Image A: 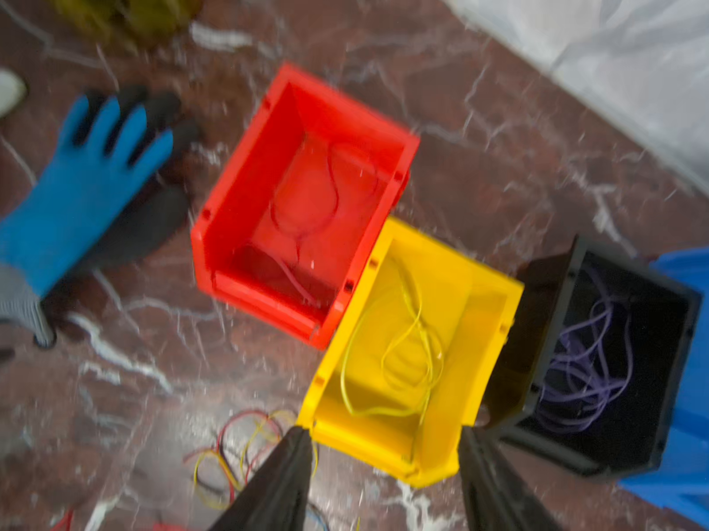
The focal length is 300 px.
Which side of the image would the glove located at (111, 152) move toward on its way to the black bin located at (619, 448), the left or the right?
right

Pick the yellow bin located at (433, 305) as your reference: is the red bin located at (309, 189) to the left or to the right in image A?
left

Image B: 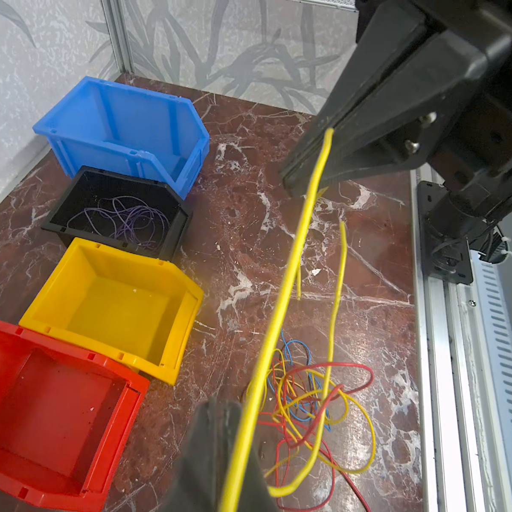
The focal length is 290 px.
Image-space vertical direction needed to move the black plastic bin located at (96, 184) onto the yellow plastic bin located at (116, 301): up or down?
down

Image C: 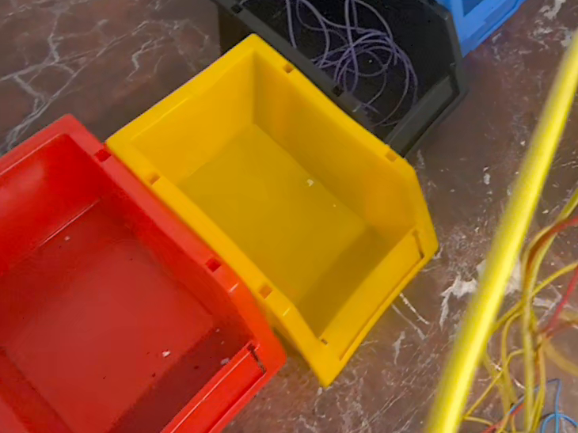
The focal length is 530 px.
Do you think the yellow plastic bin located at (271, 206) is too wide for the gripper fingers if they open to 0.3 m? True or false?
false

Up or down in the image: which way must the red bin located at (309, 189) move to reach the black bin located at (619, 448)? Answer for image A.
down

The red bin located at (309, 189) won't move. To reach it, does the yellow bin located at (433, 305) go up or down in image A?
up

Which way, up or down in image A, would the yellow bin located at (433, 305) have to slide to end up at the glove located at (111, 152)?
up

